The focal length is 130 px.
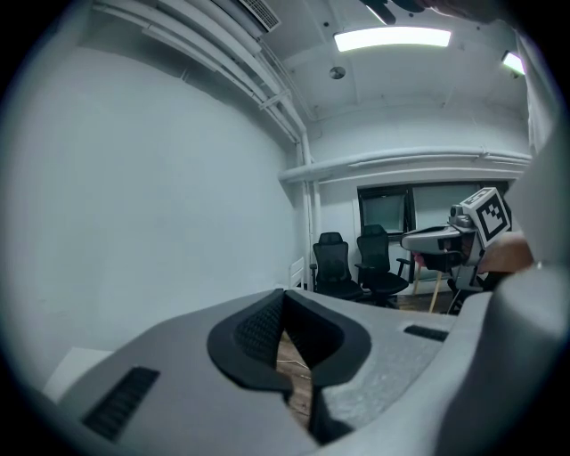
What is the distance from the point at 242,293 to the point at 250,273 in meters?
0.228

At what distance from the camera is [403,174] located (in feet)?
5.545

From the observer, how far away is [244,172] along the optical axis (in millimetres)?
1444

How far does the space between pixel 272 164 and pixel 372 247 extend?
196.6 centimetres

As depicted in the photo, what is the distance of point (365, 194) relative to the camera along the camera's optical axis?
7.065 ft

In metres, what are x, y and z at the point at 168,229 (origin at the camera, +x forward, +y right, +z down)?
(0.750, -0.785, 0.026)

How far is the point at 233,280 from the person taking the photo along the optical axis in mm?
1198

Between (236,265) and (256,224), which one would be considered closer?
(236,265)

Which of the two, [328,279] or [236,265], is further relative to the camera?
[328,279]

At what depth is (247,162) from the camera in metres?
1.488

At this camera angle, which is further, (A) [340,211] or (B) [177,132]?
(A) [340,211]

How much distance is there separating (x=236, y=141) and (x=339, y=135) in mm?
1721

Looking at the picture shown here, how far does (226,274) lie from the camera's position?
113.5 cm

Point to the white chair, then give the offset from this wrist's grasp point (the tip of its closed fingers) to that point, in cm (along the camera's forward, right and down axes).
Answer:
(297, 272), offset (130.3, 14.1, 45.9)

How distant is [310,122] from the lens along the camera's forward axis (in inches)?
84.72

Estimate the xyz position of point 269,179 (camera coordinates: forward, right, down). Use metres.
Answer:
(1.876, -0.204, -0.672)

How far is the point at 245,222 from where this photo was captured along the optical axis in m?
1.411

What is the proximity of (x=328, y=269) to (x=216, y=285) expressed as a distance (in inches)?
56.15
